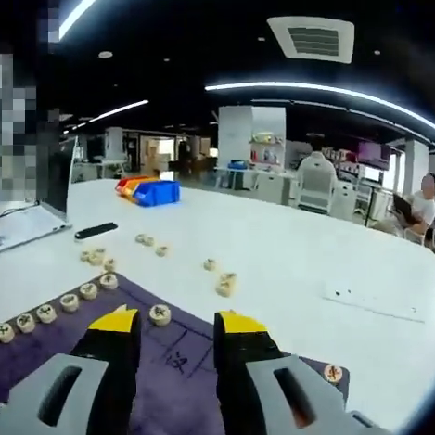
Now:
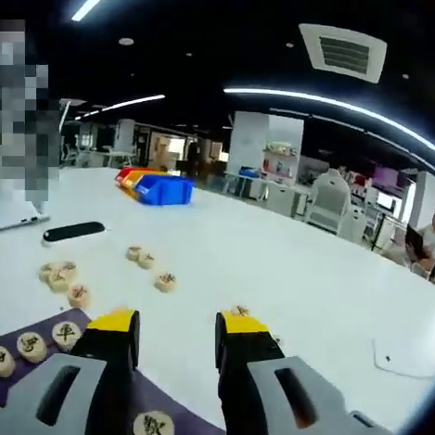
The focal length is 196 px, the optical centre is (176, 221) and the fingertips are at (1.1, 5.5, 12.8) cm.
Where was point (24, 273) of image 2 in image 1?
[66, 263]
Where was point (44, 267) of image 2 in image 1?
[83, 253]
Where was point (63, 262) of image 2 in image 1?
[95, 249]
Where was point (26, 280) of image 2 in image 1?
[68, 267]
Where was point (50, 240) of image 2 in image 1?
[81, 238]
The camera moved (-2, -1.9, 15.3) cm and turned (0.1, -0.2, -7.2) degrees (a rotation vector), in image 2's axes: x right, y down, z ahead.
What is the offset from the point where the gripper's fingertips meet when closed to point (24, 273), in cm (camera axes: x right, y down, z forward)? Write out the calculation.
Same point in image 1: (66, 263)
Lens distortion: too large to triangulate
Depth by eye ≈ 19.7 cm
Right of the camera ≈ -20.5 cm
Down from the camera ≈ 7.0 cm
Offset = (right, down, depth) - fingertips = (-20.5, 7.0, 19.7) - (1.1, 5.5, 12.8) = (-21.6, 1.5, 6.9) cm
Between the fingers? no
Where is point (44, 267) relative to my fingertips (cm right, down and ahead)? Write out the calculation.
Same point in image 1: (83, 253)
Lens distortion: too large to triangulate
Depth by eye ≈ 20.8 cm
Right of the camera ≈ -17.2 cm
Down from the camera ≈ 6.1 cm
Offset = (right, down, depth) - fingertips = (-17.2, 6.1, 20.8) - (1.1, 5.5, 12.8) = (-18.3, 0.6, 8.0) cm
Between the fingers? no
